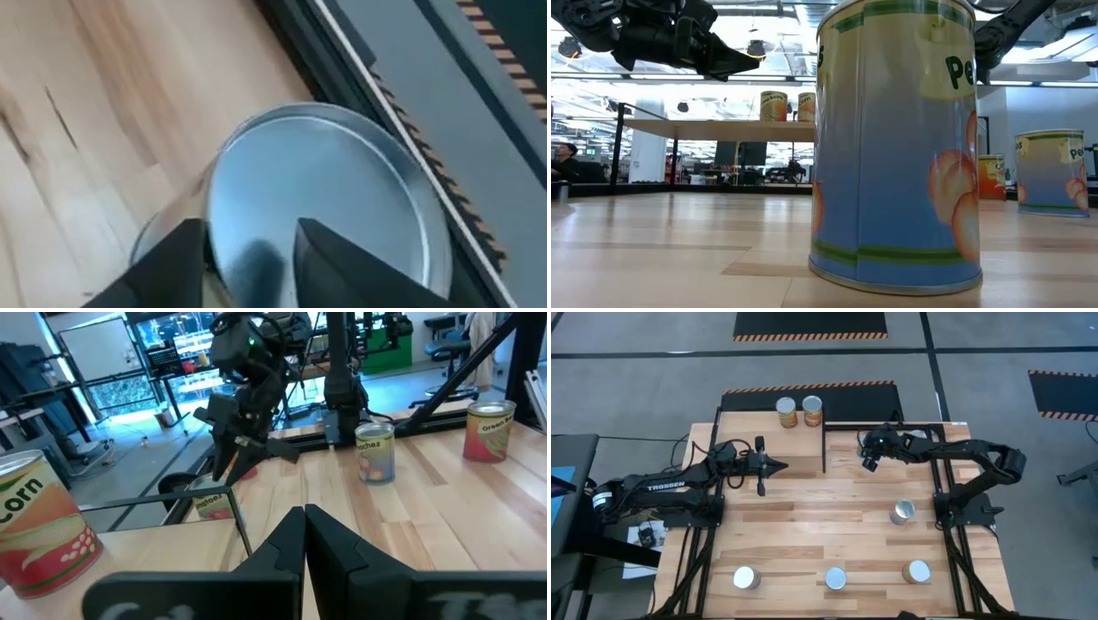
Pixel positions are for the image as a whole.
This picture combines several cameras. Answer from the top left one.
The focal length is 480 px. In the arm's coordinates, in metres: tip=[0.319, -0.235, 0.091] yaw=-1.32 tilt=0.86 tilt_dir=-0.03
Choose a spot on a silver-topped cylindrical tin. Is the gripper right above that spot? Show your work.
Silver-topped cylindrical tin: pixel (345, 187)
Where the gripper would land: (249, 240)
Gap right in the picture ≈ 0.026 m
Gap up in the picture ≈ 0.015 m
Picture right, in the arm's axes = (cos(yaw), sin(yaw)) = (cos(-1.32), sin(-1.32)) = (0.248, -0.969)
Picture up, in the arm's axes = (-sin(yaw), cos(yaw)) = (0.969, 0.248)
Move = gap right · picture right + gap up · picture up = 0.026 · (0.248, -0.969) + 0.015 · (0.969, 0.248) = (0.021, -0.021) m
Target = tip + move = (0.319, -0.235) + (0.021, -0.021) = (0.340, -0.256) m
Distance to move = √(0.021² + (-0.021)²) = 0.030 m
Lined up (within 0.02 m)? 0.030 ≥ 0.02, so no
